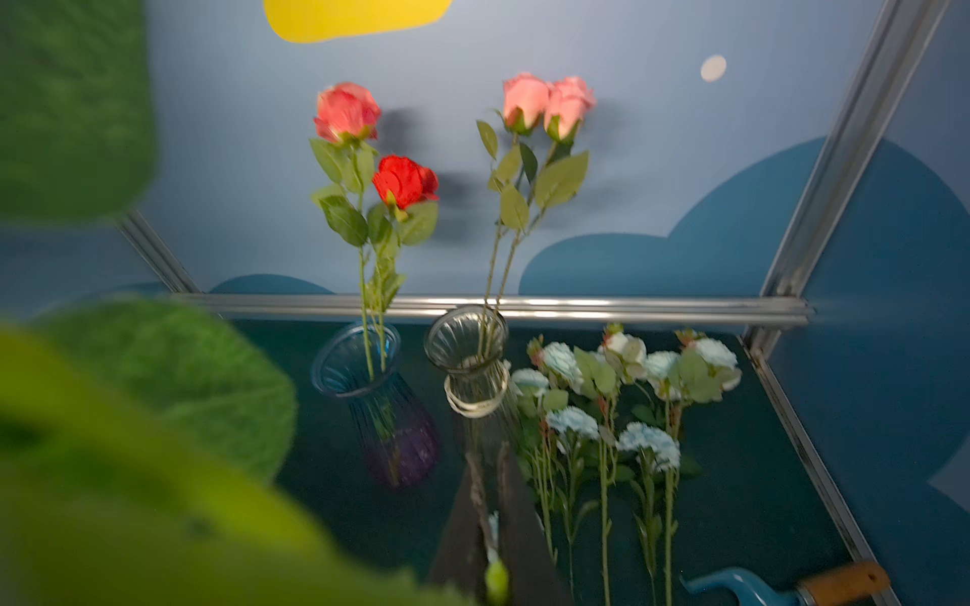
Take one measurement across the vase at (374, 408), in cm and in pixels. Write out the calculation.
Actual span ≈ 22.4 cm
Endpoints: (344, 328), (404, 486)
Span in pixels = √((404 − 344)² + (486 − 328)²) = 169 px
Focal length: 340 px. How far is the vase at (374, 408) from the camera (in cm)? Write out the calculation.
Depth = focal length × actual span ÷ span in pixels = 340 × 22.4 ÷ 169 = 45.1 cm
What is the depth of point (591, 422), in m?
0.481
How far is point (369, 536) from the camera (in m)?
0.456
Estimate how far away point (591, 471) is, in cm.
46.8
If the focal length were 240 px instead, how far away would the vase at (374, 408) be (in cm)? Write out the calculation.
Depth = focal length × actual span ÷ span in pixels = 240 × 22.4 ÷ 169 = 31.8 cm
